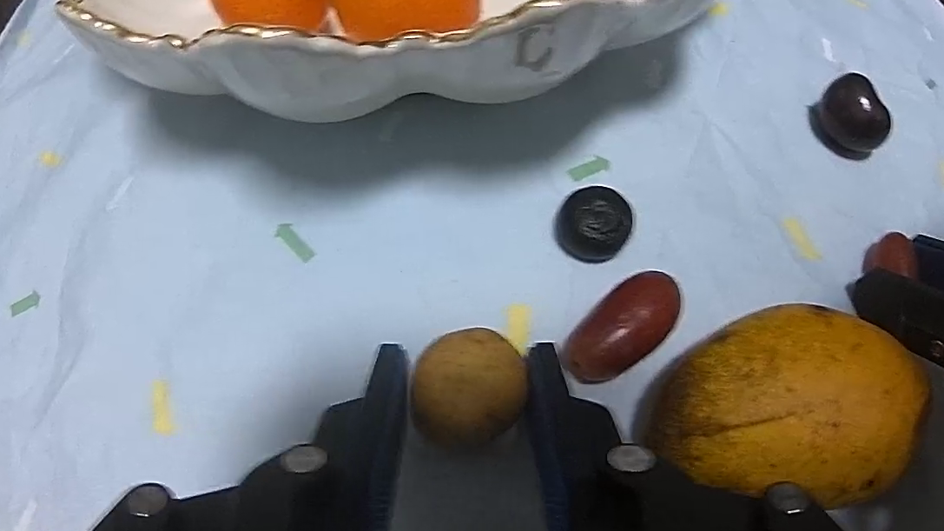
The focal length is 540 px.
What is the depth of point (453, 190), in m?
0.155
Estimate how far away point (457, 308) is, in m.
0.136
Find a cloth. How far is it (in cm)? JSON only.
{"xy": [155, 282], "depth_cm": 13.8}
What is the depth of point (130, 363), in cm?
12.5
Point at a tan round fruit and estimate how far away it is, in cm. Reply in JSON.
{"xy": [469, 392], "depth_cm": 10.4}
